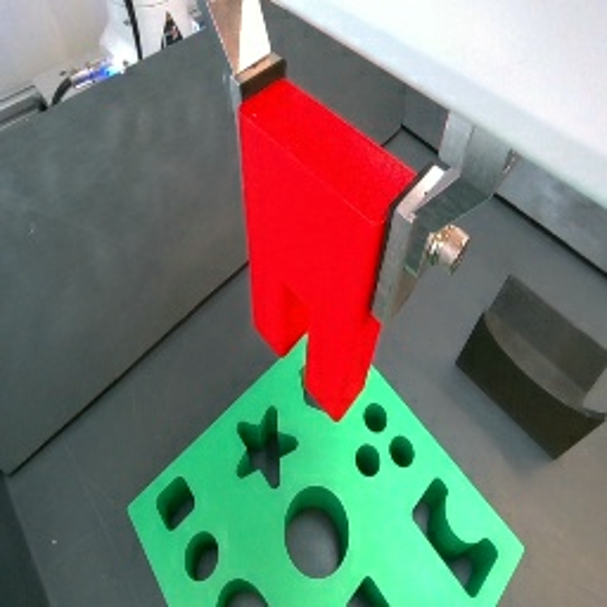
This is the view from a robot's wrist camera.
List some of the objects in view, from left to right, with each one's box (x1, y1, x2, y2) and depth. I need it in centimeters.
- green shape sorting board: [128, 341, 524, 607]; 29.6 cm
- black curved block: [458, 277, 607, 458]; 35.6 cm

